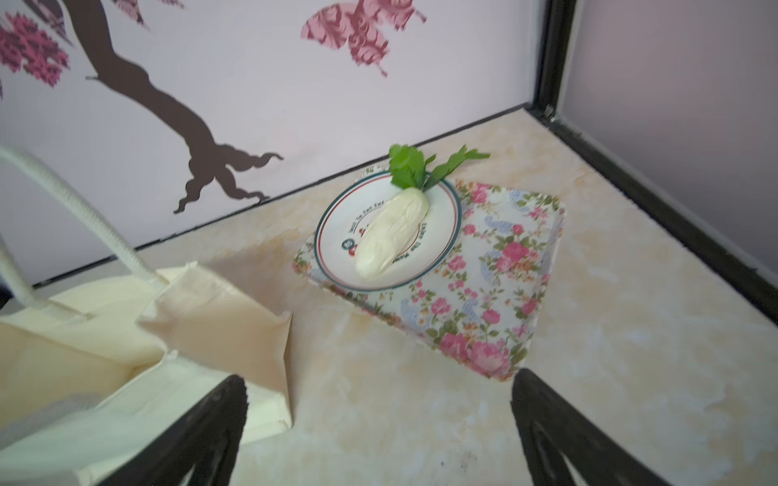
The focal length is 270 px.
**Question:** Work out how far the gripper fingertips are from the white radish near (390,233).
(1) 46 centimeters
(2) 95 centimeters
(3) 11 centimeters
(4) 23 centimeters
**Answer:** (4)

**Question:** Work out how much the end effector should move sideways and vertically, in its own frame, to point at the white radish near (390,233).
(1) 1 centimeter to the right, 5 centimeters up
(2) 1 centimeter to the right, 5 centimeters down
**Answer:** (2)

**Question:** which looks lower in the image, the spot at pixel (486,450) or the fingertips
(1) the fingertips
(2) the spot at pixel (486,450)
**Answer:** (2)

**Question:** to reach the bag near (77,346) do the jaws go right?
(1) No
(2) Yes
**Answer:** (1)

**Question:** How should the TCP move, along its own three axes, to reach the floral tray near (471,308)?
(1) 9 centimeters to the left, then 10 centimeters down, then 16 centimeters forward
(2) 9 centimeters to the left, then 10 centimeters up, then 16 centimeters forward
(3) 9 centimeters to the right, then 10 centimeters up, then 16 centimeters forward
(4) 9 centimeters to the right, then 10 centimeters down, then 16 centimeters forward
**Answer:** (4)

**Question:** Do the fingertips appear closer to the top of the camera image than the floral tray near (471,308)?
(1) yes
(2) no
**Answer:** (2)

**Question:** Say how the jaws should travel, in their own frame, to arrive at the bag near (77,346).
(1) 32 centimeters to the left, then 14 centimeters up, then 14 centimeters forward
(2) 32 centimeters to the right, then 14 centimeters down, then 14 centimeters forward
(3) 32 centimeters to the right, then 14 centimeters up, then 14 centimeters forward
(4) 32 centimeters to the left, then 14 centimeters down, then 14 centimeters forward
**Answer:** (4)

